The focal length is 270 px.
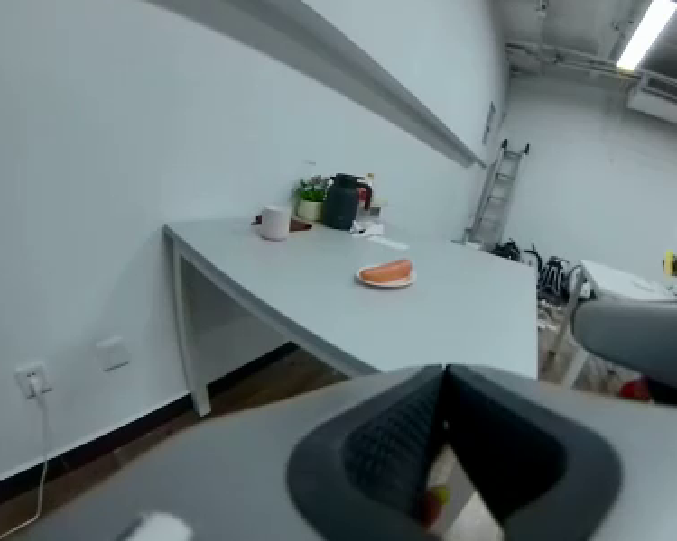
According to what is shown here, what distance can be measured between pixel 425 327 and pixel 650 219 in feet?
13.029

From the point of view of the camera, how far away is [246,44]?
0.720m

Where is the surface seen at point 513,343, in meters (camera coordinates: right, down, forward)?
(0.326, 0.155, 0.451)

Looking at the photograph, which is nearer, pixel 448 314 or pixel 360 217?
pixel 448 314

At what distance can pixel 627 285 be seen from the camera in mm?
830

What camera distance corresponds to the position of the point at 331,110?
109.4 cm

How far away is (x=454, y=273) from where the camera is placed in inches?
31.29

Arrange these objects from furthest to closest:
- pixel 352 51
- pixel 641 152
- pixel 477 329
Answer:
pixel 641 152 > pixel 352 51 > pixel 477 329

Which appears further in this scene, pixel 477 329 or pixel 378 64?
pixel 378 64

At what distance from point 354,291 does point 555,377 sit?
1.534 m

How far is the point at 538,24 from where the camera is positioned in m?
1.519

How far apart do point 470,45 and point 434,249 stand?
1.815 m

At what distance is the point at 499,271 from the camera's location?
0.870 metres

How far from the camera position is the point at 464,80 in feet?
5.362

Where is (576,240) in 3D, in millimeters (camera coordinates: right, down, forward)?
(3000, -308, 2581)

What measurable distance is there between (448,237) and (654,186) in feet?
9.563

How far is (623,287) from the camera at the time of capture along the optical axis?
2.643 feet

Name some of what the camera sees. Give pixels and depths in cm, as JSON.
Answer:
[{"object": "plate", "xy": [399, 284], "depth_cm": 64.5}]
